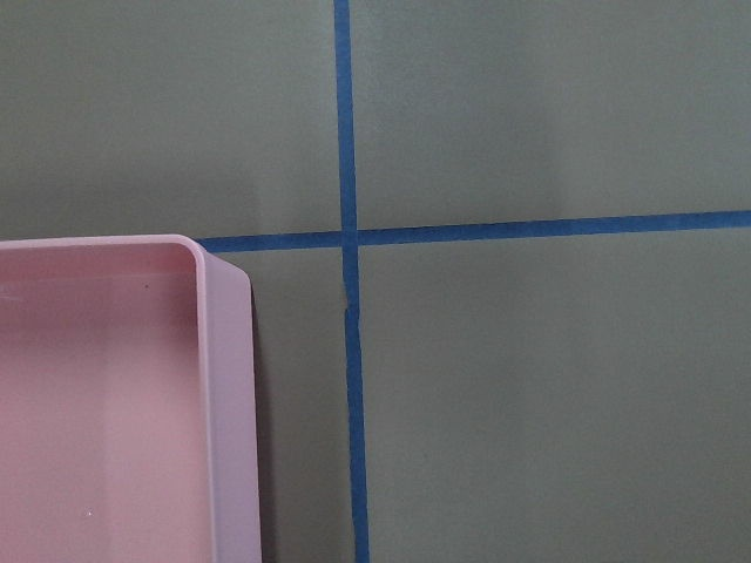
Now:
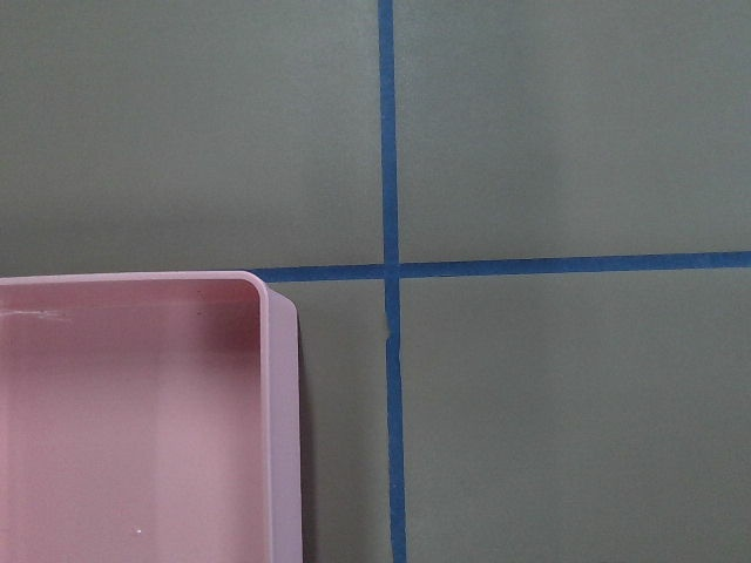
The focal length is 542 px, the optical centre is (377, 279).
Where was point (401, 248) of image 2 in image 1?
[360, 213]
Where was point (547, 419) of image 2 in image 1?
[514, 390]
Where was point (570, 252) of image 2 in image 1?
[537, 216]
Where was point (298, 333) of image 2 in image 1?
[252, 306]
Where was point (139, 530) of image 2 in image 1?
[90, 513]
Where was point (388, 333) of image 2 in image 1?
[347, 304]
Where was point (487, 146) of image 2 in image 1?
[449, 104]
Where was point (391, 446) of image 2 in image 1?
[351, 422]
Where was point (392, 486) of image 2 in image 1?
[353, 463]
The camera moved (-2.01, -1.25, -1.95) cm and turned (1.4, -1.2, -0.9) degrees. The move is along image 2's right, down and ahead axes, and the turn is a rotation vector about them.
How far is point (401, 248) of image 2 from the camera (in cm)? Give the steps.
Match in image 1: (360, 213)
Lens distortion: small
Without the rotation = (360, 213) rotated by (-1.4, 1.2, 0.9) degrees = (372, 226)
Parallax in x = 372 - 401 = -29 px
Pixels from centre = 372 - 377 = -5 px
Depth = (focal length * move right - pixels from centre * move ahead) / parallax = (542 * (-2.01) - (-5) * (-1.95)) / (-29) = (-1089.42 - 9.75) / (-29) = -1099.17 / (-29) = 37.9 cm
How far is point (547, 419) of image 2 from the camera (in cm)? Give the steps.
Match in image 1: (514, 390)
Lens distortion: small
Without the rotation = (514, 390) rotated by (-1.4, 1.2, 0.9) degrees = (525, 407)
Parallax in x = 525 - 547 = -22 px
Pixels from centre = 525 - 377 = 148 px
Depth = (focal length * move right - pixels from centre * move ahead) / parallax = (542 * (-2.01) - 148 * (-1.95)) / (-22) = (-1089.42 - (-288.6)) / (-22) = -800.82 / (-22) = 36.4 cm
